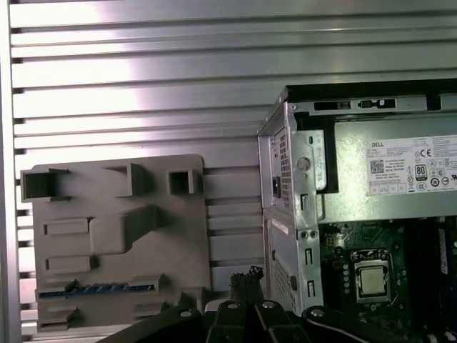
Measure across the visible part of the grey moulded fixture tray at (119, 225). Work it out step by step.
Physical size ≈ 21.8 cm
Edges: (35, 248), (206, 236)
Size in pixels = √((206 - 35)² + (248 - 236)²) = 171 px
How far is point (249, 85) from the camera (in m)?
0.372
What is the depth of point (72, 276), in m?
0.353
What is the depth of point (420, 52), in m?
0.380
